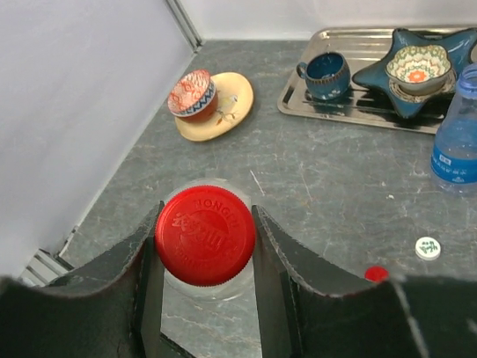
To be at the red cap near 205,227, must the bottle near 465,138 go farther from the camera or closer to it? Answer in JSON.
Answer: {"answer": "closer"}
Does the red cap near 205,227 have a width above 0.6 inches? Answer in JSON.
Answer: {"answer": true}
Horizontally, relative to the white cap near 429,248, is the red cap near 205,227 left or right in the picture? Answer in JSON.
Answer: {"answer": "left"}
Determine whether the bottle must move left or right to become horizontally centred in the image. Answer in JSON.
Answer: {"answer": "left"}
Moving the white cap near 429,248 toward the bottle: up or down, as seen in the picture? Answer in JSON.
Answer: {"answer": "up"}
